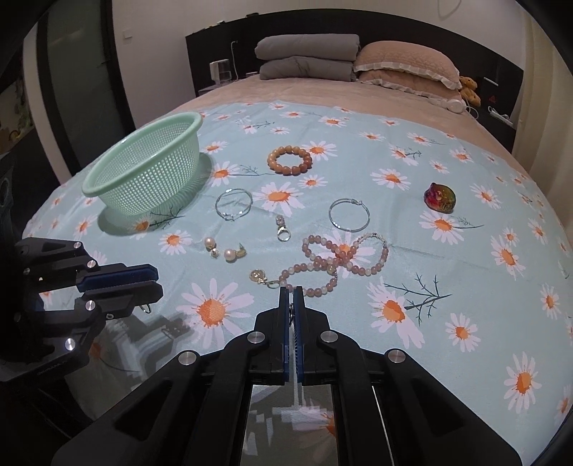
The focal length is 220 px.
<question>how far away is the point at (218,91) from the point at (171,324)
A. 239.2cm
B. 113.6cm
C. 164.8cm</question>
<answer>B. 113.6cm</answer>
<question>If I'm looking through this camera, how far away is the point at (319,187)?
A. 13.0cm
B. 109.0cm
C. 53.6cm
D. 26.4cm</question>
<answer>D. 26.4cm</answer>
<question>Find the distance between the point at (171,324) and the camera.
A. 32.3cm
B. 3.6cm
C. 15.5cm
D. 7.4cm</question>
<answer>C. 15.5cm</answer>
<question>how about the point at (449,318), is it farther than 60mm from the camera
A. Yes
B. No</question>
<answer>A. Yes</answer>
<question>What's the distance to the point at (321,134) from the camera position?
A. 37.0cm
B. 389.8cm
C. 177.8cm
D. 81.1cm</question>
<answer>A. 37.0cm</answer>
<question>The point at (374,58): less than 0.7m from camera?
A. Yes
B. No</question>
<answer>B. No</answer>
